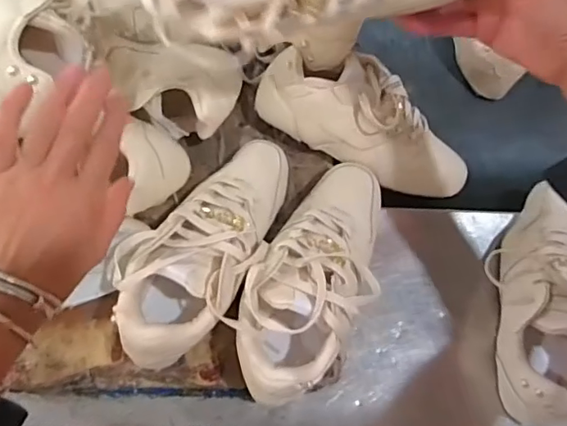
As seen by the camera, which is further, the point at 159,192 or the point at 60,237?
the point at 159,192

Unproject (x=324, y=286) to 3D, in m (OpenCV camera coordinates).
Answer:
(0.035, 0.062, 0.454)

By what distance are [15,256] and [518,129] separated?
2.105 feet

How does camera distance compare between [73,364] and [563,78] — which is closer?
[563,78]

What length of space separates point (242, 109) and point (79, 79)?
0.31m

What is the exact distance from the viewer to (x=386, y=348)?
557mm

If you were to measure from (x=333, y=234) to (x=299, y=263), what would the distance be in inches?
2.02

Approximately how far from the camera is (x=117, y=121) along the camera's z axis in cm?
34.5

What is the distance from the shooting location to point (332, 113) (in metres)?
0.56

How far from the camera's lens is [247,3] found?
376 millimetres

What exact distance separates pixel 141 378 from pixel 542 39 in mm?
444

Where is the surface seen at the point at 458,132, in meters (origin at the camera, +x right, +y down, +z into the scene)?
(0.249, -0.115, 0.758)

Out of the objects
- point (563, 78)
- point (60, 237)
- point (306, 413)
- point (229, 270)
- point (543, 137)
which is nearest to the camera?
point (60, 237)

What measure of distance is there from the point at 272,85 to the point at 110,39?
6.84 inches

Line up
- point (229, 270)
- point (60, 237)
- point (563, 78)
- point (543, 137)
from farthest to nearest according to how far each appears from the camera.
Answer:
point (543, 137), point (229, 270), point (563, 78), point (60, 237)

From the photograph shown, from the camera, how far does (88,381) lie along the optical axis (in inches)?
20.12

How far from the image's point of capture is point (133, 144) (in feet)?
1.65

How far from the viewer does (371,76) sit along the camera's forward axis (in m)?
0.59

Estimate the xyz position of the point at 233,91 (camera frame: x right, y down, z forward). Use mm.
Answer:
(-55, -132, 578)

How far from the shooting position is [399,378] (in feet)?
1.79

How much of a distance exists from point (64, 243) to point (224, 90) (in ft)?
0.97

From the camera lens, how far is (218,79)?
553 millimetres

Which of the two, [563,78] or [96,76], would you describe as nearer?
[96,76]
